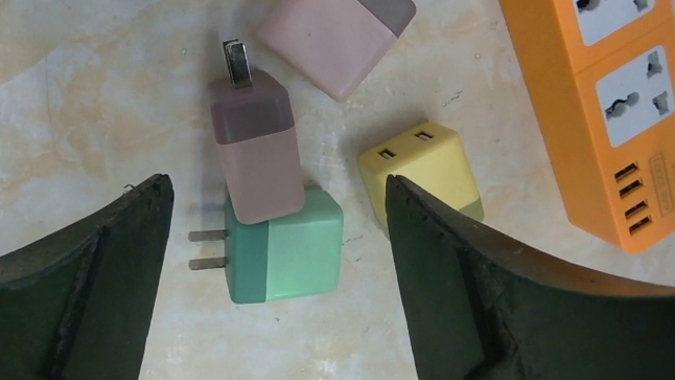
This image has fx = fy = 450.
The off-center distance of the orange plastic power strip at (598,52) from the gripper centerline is 127 millimetres to the right.
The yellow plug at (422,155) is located 66 millimetres from the end effector's fingertips.
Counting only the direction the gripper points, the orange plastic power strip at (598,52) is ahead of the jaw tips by 57 millimetres.
